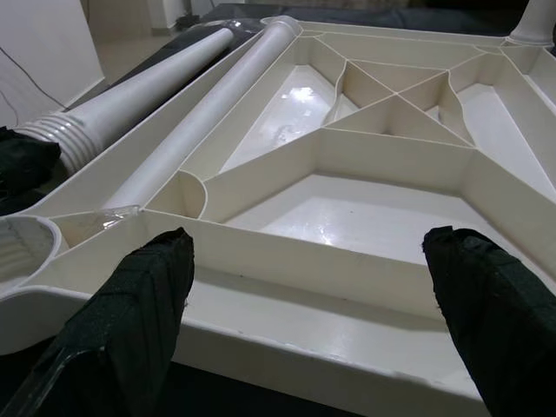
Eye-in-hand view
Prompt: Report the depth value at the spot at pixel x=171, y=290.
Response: 8.5 cm.

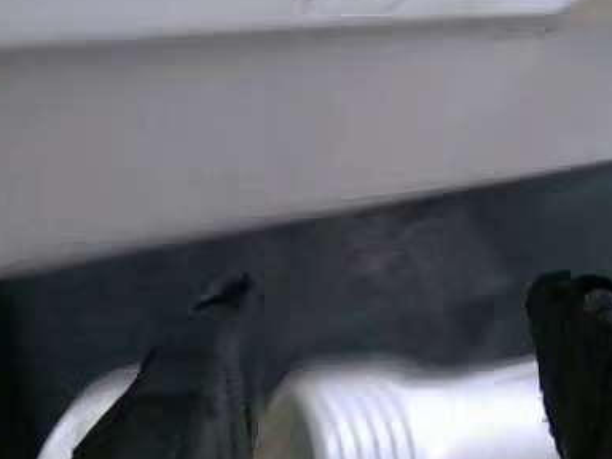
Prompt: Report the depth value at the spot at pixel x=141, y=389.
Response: 7.2 cm.

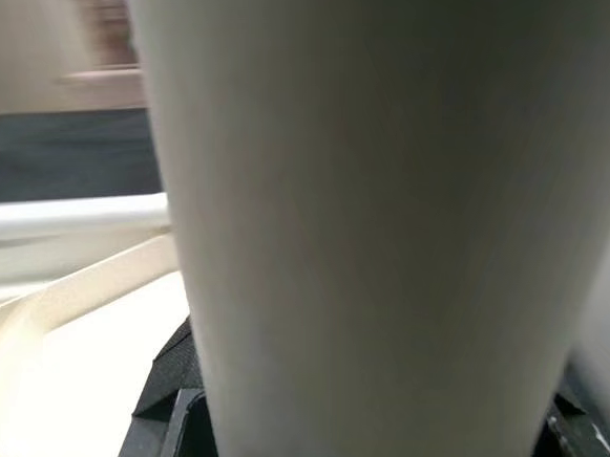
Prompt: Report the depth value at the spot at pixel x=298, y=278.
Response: 4.6 cm.

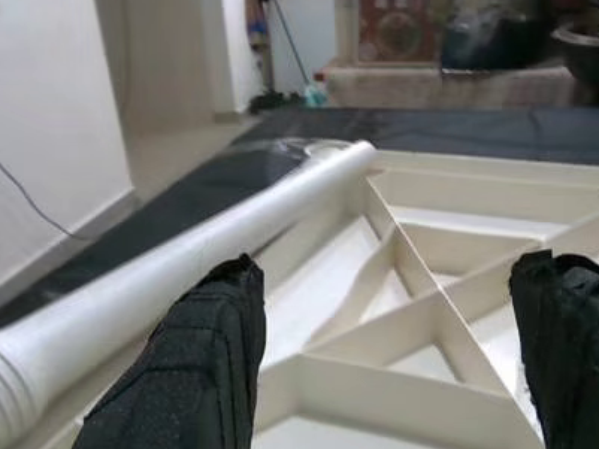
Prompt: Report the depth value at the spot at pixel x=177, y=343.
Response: 7.7 cm.

